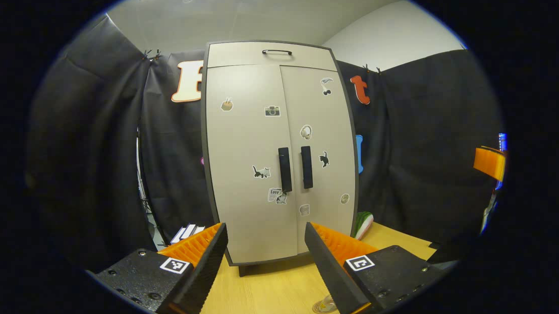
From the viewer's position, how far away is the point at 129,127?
0.537 metres

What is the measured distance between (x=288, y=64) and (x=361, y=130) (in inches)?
28.46

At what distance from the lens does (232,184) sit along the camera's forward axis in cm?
44.4

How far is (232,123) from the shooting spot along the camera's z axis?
0.442 meters

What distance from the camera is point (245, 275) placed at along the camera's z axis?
1.721ft

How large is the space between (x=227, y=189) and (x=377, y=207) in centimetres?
116.0

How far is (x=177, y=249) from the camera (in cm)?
8.3

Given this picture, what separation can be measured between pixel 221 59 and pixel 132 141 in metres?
0.639

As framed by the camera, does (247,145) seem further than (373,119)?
No

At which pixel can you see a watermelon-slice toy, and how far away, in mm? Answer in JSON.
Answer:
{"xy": [362, 224], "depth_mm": 677}

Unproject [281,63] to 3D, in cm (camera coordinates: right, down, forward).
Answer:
(1.4, -37.7, 48.3)

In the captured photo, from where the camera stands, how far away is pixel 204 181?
776 millimetres

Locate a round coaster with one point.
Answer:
(322, 307)

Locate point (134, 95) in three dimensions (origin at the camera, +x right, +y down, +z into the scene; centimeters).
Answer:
(-76.6, -37.8, 53.5)

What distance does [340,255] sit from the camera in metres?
0.090

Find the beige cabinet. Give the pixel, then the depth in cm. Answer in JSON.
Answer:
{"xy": [278, 152], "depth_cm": 47.1}

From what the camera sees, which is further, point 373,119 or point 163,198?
point 373,119

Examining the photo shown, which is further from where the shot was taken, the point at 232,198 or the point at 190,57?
the point at 190,57

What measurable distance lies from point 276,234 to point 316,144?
0.355 meters

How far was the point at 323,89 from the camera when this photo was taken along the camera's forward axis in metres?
0.508
